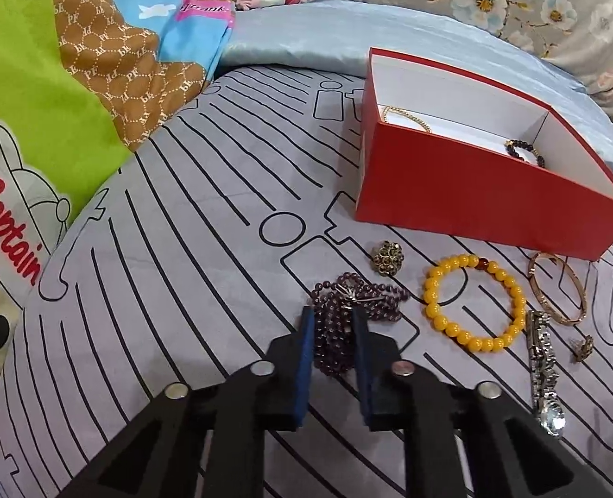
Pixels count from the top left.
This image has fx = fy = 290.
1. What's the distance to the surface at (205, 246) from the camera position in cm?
Roughly 15.2 centimetres from the viewpoint.
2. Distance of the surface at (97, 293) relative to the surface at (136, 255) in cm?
Looks like 3.3 centimetres.
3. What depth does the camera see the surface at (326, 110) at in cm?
The depth is 25.7 centimetres.
